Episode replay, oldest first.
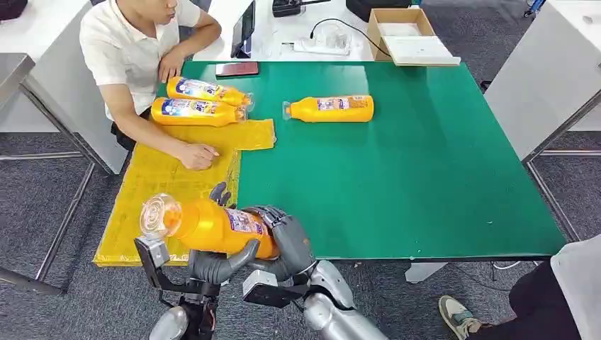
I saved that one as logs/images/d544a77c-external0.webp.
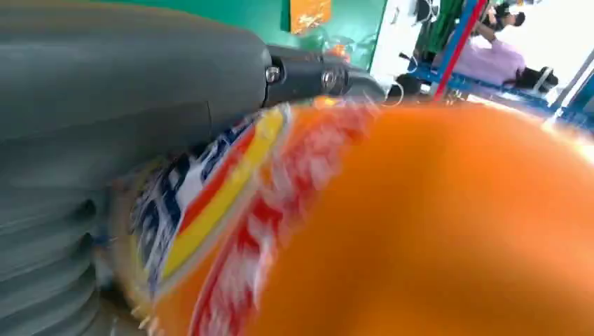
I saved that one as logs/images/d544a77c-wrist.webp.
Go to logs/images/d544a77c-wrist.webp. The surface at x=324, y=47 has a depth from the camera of 58.6 cm.
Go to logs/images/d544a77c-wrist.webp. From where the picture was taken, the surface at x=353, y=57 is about 72.6 cm away.
